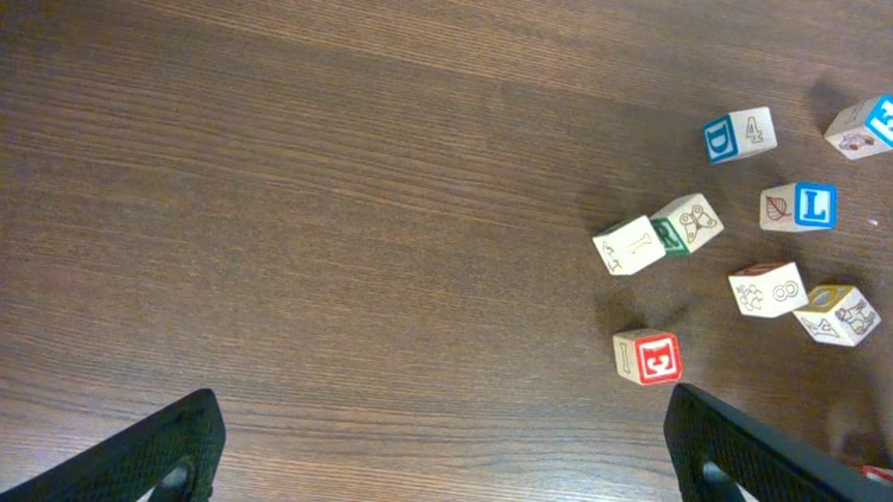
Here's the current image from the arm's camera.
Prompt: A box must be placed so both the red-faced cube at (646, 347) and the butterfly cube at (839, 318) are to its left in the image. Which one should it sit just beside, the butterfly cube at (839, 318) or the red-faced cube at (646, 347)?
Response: the butterfly cube

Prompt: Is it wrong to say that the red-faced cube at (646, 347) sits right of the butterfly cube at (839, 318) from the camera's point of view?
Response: yes

